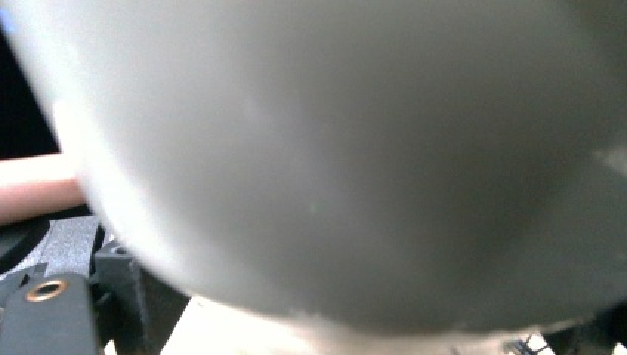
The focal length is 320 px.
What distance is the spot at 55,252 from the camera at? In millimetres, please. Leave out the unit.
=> 1290
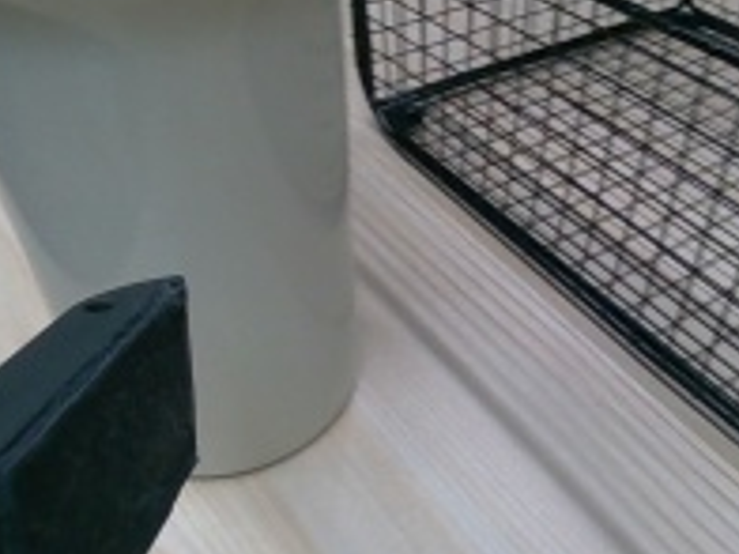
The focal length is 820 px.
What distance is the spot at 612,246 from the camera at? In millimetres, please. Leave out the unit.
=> 288
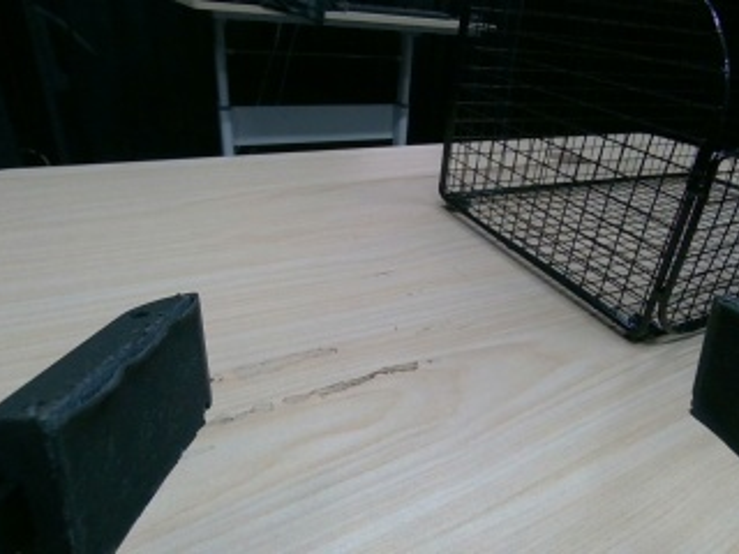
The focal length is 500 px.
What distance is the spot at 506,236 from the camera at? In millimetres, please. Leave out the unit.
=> 365
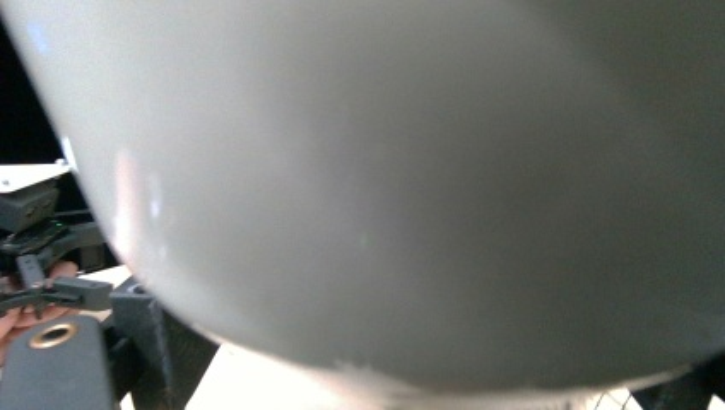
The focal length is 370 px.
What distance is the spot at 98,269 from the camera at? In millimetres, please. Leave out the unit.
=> 361
